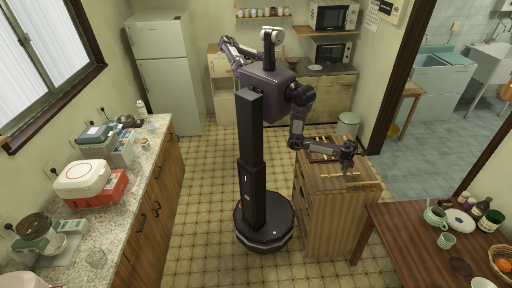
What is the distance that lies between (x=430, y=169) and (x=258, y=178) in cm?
225.2

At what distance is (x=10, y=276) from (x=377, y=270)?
84.87 inches

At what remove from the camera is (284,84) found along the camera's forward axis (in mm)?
1258

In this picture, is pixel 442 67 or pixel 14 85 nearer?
pixel 14 85

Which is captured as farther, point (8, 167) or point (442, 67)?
point (442, 67)

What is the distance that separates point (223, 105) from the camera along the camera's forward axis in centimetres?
336.0

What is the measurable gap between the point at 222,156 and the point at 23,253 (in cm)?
202.4

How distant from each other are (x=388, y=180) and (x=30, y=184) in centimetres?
297.6

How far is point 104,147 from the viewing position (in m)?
1.609

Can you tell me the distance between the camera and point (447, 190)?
253.6cm

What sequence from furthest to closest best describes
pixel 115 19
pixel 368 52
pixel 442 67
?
1. pixel 442 67
2. pixel 368 52
3. pixel 115 19

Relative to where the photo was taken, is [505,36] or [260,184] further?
[505,36]

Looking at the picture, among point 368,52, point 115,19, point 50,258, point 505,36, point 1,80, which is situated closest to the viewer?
point 50,258

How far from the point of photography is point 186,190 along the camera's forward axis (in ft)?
8.624

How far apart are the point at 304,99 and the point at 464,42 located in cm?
362.2

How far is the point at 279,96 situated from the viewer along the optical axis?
4.173 ft

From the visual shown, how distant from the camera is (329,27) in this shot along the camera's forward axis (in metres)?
2.837

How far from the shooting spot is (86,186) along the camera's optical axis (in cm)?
136.6

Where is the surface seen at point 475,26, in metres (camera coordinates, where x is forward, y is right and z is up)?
(3.304, 2.910, 1.558)

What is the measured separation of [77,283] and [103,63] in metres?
1.834

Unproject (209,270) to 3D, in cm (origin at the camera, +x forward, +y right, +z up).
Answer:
(197.2, -36.8, -100.1)

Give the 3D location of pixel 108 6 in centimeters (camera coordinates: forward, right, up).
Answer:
(239.9, -142.0, 132.3)

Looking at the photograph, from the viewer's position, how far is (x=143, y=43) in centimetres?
255.7
